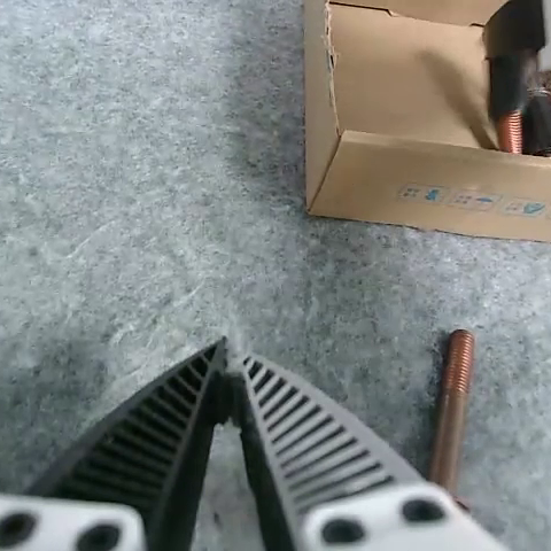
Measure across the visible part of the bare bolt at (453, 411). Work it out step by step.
Actual size ≈ 1.0 cm
Edge pixels: (437, 409), (466, 413)
Apparent size = √((466 - 437)² + (413 - 409)²) = 29 px
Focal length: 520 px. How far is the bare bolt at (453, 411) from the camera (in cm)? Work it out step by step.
Depth = focal length × actual size / apparent size = 520 × 1.0 / 29 = 17.9 cm
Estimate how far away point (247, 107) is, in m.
0.256
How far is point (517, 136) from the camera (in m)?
0.252
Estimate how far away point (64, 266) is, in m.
0.201
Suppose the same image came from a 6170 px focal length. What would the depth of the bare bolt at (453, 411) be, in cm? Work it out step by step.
Depth = focal length × actual size / apparent size = 6170 × 1.0 / 29 = 212.8 cm
